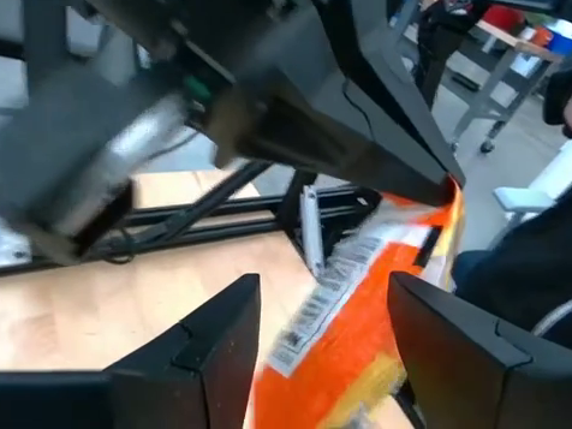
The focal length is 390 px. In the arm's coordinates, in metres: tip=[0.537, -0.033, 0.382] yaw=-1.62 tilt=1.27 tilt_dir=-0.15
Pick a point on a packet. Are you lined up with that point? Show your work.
Packet: at (361, 315)
Where the gripper would land, going straight down: (303, 319)
Offset right in the picture: about 0.014 m
Offset up in the picture: about -0.003 m
Picture right, in the arm's axes = (cos(yaw), sin(yaw)) = (cos(-1.62), sin(-1.62)) = (-0.049, -0.999)
Picture up, in the arm's axes = (-sin(yaw), cos(yaw)) = (0.999, -0.049)
Move = offset right * picture right + offset up * picture up = 0.014 * (-0.049, -0.999) + (-0.003) * (0.999, -0.049) = (-0.004, -0.014) m
Target = tip + move = (0.537, -0.033) + (-0.004, -0.014) = (0.533, -0.047) m
Length of the move = sqrt((-0.004)^2 + (-0.014)^2) = 0.015 m
Lined up (within 0.02 m)? 0.015 < 0.02, so yes
